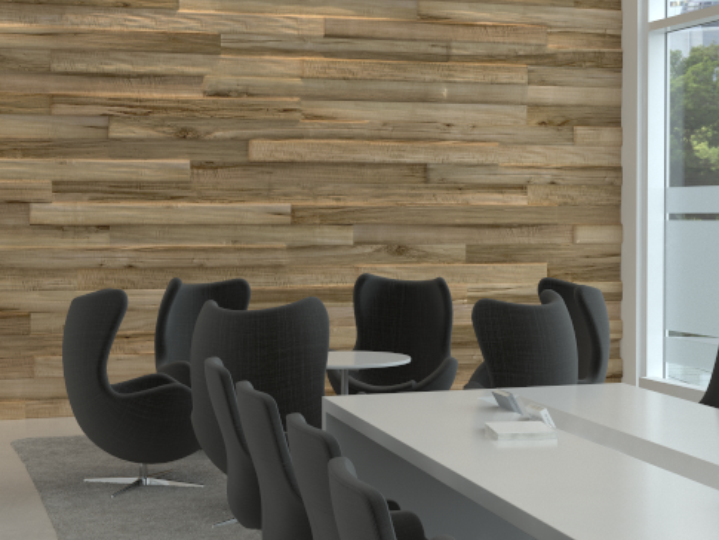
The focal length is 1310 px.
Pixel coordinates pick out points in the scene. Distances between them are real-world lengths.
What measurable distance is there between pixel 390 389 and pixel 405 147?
2878 mm

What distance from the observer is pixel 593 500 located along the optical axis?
3.73 metres

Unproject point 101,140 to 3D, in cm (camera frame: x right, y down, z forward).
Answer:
(-200, -101, 1039)

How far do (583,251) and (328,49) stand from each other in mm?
2788

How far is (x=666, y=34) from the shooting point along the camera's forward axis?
11057mm

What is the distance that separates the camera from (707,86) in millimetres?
10494

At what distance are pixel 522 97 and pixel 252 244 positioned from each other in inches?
103

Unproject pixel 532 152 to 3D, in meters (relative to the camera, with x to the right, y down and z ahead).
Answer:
(1.49, -1.01, 11.17)

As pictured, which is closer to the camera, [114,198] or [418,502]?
[418,502]

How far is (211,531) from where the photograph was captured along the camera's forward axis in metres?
6.51

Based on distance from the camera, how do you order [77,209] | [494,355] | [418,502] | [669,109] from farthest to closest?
1. [669,109]
2. [77,209]
3. [494,355]
4. [418,502]

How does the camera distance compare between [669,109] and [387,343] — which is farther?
[669,109]

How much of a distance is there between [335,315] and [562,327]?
4.21m

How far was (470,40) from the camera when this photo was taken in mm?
10958

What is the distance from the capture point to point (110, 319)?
7.27 meters

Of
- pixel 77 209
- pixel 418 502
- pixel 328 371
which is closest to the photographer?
pixel 418 502

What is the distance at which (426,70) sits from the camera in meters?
10.9

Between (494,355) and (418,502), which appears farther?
(494,355)

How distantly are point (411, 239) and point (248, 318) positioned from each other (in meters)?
4.67

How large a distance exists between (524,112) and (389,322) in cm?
273

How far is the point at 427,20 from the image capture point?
35.8 feet

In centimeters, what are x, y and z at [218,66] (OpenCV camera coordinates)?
(-111, -162, 1055)

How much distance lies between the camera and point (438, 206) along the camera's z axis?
1096 centimetres
